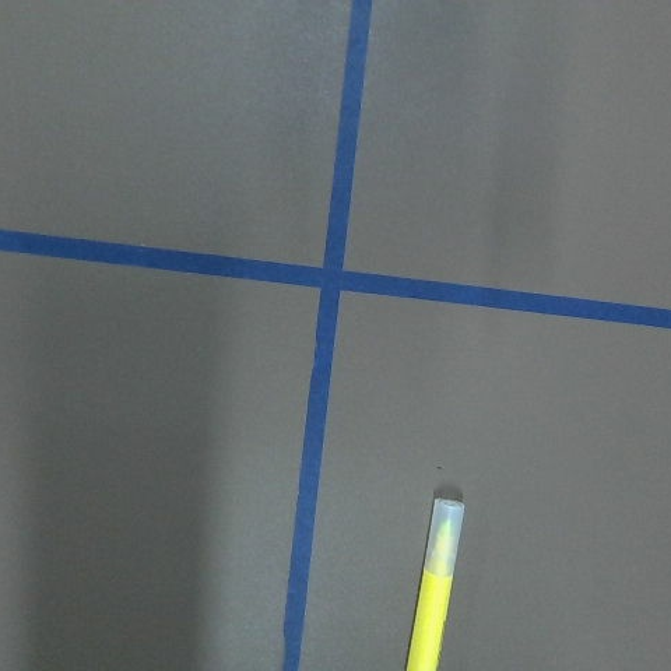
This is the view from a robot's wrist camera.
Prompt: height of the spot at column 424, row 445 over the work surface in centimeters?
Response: 0.0 cm

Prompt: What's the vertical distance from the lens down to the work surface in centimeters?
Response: 32.4 cm

